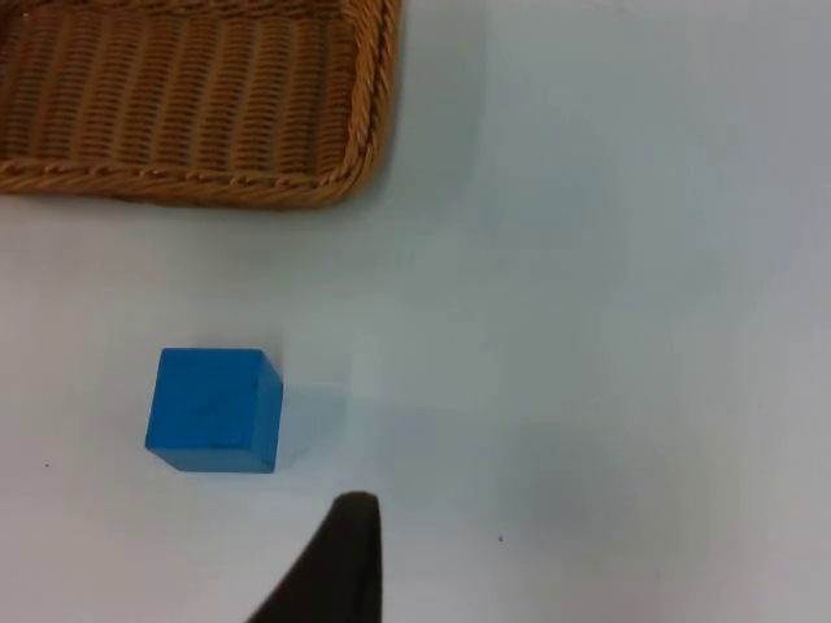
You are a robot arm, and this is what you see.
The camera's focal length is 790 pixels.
**Question:** On screen, relative to the blue cube at (217, 399), is the basket at (223, 103) up or down?
**Answer:** Up

**Question:** Should the blue cube at (217, 399) go left or right if it is to be horizontally centred in this photo?
**Answer:** Right

**Question:** Right or left? Which way must the basket at (223, 103) be moved for it to appear horizontally centred in the photo?
**Answer:** Right

**Question:** With the gripper camera view in mind, would the blue cube at (217, 399) be narrower than 0.03 m? (yes/no)
**Answer:** No

